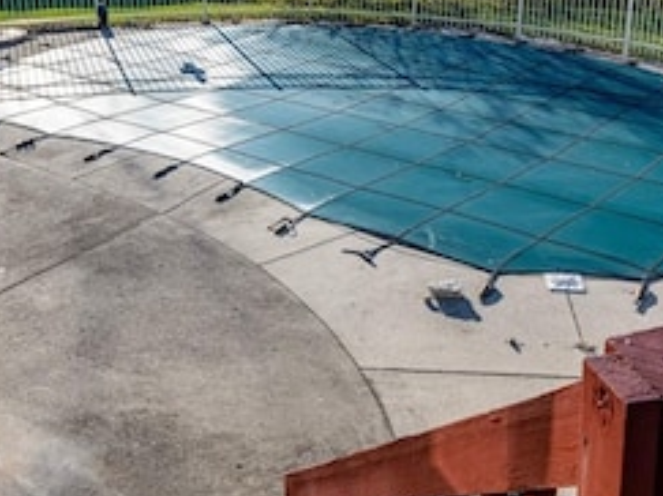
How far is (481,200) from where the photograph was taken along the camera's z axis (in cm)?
773

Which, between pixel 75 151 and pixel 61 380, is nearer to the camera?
pixel 61 380

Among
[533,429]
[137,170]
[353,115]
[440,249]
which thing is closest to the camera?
[533,429]

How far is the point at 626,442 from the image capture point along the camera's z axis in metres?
0.91

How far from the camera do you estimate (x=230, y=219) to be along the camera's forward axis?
723 centimetres

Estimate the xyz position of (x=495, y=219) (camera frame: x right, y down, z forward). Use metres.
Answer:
(1.30, -0.24, 7.36)

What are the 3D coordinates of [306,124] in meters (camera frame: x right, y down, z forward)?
(-0.26, -1.30, 9.44)

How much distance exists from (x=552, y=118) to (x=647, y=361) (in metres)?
9.21

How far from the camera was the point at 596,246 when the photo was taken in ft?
22.8

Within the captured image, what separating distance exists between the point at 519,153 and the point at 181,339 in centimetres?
441

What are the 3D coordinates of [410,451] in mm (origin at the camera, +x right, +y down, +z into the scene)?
(132, 337, 1604)

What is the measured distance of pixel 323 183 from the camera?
26.2ft

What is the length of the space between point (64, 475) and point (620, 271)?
403 cm

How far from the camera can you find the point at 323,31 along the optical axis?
44.1ft

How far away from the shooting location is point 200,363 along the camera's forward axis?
5.36 metres

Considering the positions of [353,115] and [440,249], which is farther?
[353,115]

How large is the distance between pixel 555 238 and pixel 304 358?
8.40 ft

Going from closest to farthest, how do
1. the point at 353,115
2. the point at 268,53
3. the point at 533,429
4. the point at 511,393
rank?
the point at 533,429 → the point at 511,393 → the point at 353,115 → the point at 268,53

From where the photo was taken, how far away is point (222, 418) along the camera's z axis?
489 centimetres

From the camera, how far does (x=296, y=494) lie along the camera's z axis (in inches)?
98.1

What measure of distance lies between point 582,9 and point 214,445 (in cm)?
983

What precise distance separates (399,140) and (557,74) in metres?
3.39

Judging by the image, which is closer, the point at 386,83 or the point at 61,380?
the point at 61,380
